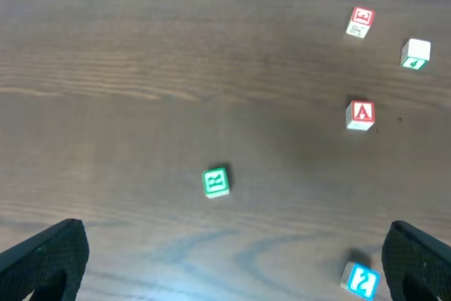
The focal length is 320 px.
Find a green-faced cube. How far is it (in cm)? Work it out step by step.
Position in the image: (215, 177)
Opposite edges: (213, 169), (219, 196)
Size in the image = √((219 − 213)² + (196 − 169)²) = 28 px
Physical size ≈ 3.5 cm
Distance from the camera = focal length × physical size / size in the image = 320 × 3.5 / 28 = 40.0 cm
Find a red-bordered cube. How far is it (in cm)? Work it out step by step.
Position in the image: (361, 110)
Opposite edges: (360, 100), (360, 129)
Size in the image = 129 − 100 = 29 px
Physical size ≈ 3.9 cm
Distance from the camera = focal length × physical size / size in the image = 320 × 3.9 / 29 = 43.0 cm
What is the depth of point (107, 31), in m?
0.538
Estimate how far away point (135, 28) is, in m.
0.536
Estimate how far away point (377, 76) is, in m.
0.481
